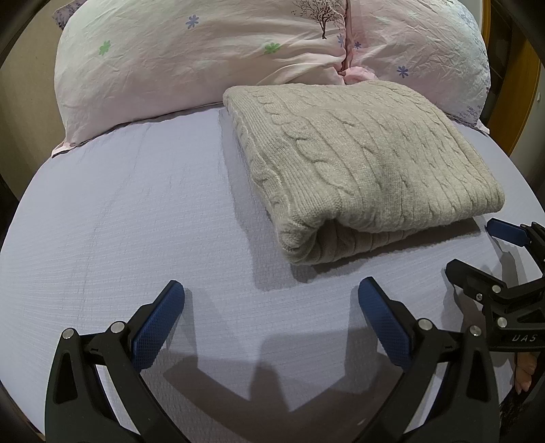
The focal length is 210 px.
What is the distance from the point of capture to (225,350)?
0.285ft

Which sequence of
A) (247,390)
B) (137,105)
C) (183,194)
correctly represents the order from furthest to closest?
(137,105) → (183,194) → (247,390)

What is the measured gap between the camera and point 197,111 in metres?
0.237

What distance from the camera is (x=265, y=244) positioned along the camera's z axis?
123 mm

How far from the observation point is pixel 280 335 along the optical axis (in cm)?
9.2

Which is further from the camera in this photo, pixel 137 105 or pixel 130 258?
pixel 137 105

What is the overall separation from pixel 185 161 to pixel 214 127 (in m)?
0.061

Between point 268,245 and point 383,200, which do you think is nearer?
point 383,200

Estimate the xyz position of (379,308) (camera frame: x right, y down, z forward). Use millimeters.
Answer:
(49, 39, 80)

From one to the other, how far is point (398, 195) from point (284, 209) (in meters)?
0.068

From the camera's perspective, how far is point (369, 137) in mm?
105

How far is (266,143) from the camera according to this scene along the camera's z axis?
103 mm

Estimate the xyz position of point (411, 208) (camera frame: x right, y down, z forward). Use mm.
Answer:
(82, -8, 104)

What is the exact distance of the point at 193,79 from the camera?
0.671 ft

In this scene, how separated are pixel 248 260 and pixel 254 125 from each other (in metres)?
0.079

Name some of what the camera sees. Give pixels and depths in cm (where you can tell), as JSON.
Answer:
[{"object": "lavender bed sheet", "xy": [119, 221], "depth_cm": 13.2}, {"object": "beige cable-knit sweater", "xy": [357, 163]}]

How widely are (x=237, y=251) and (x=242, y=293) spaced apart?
0.026 metres

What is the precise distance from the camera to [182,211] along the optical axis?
13.8 cm
